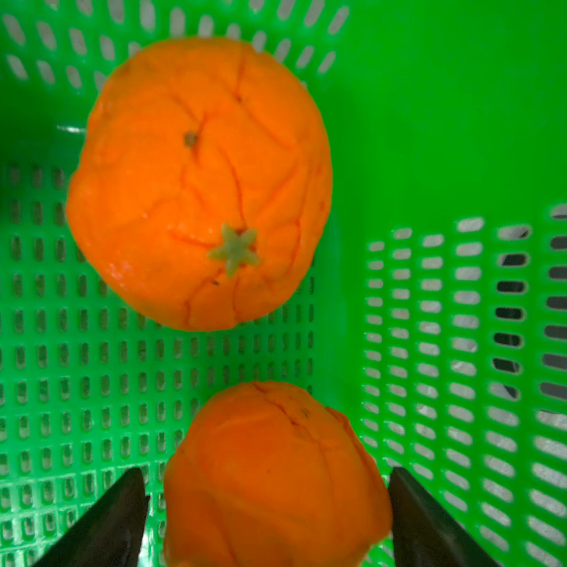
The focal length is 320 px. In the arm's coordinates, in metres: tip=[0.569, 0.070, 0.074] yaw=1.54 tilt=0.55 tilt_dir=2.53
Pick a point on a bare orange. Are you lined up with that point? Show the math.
Bare orange: pixel (278, 432)
Spot straight below the gripper: (263, 482)
Gap right in the image ~ 0.001 m
Gap up in the image ~ 0.018 m
Image right, in the arm's axes = (cos(yaw), sin(yaw)) = (cos(1.54), sin(1.54)) = (0.031, 1.000)
Image up, in the arm's axes = (-sin(yaw), cos(yaw)) = (-1.000, 0.031)
Move = gap right * image right + gap up * image up = 0.001 * (0.031, 1.000) + 0.018 * (-1.000, 0.031) = (-0.018, 0.002) m
Goal = tip + move = (0.569, 0.070) + (-0.018, 0.002) = (0.551, 0.072) m
Length of the move = sqrt((-0.018)**2 + 0.002**2) = 0.018 m
Lined up (within 0.02 m)? 0.018 < 0.02, so yes
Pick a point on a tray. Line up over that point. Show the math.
Tray: pixel (460, 122)
Spot straight below the gripper: (263, 482)
Gap right in the image ~ 0.050 m
Gap up in the image ~ 0.098 m
Image right, in the arm's axes = (cos(yaw), sin(yaw)) = (cos(1.54), sin(1.54)) = (0.031, 1.000)
Image up, in the arm's axes = (-sin(yaw), cos(yaw)) = (-1.000, 0.031)
Move = gap right * image right + gap up * image up = 0.050 * (0.031, 1.000) + 0.098 * (-1.000, 0.031) = (-0.096, 0.053) m
Goal = tip + move = (0.569, 0.070) + (-0.096, 0.053) = (0.473, 0.123) m
Length of the move = sqrt((-0.096)**2 + 0.053**2) = 0.110 m
Lined up before moving (within 0.02 m)? 0.110 >= 0.02, so no
